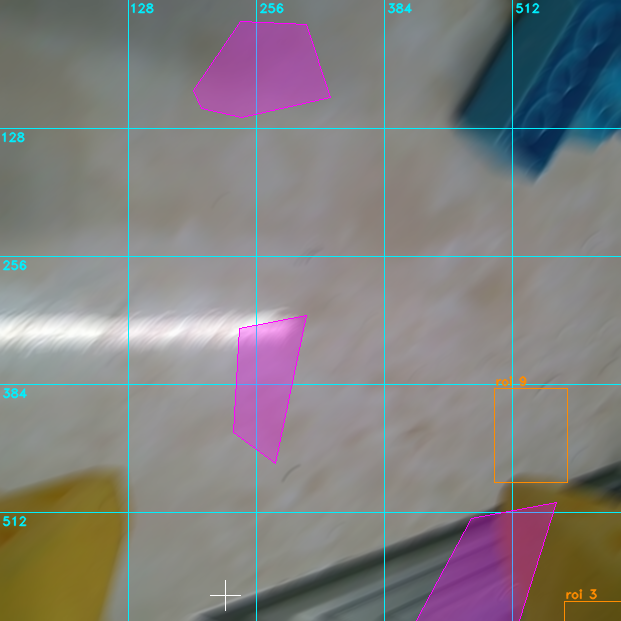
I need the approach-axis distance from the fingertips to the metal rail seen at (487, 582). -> 214 millimeters
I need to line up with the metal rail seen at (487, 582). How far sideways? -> right by 147 millimeters
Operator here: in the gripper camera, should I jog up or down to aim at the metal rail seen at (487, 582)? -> down
